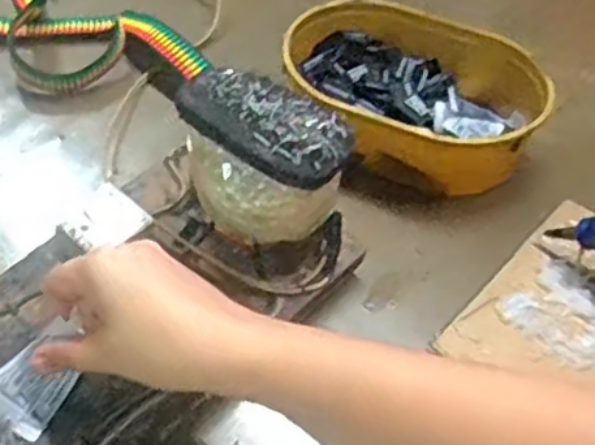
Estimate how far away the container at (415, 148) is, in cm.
59.9
